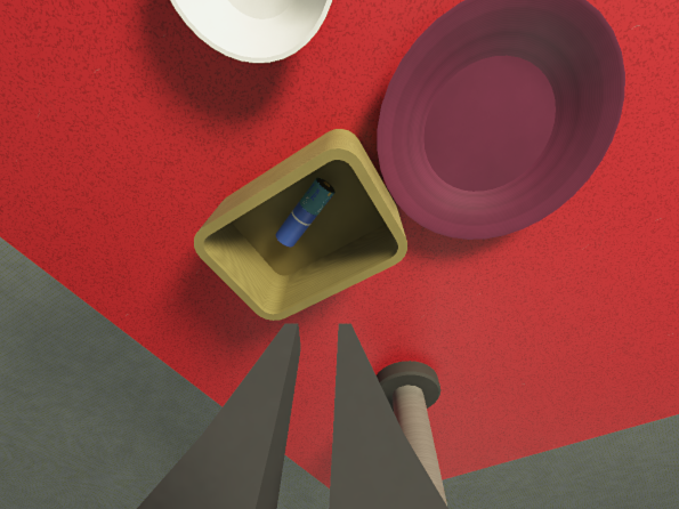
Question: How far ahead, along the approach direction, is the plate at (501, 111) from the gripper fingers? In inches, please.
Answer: 9 in from the fingertips.

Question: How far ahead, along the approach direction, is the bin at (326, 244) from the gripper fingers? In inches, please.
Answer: 9 in from the fingertips.

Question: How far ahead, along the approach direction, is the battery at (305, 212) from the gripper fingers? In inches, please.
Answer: 8 in from the fingertips.

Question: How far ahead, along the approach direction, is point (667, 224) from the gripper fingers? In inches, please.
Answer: 9 in from the fingertips.

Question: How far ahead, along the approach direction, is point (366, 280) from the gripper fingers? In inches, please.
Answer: 9 in from the fingertips.

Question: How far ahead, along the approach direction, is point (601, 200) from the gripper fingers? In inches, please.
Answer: 9 in from the fingertips.

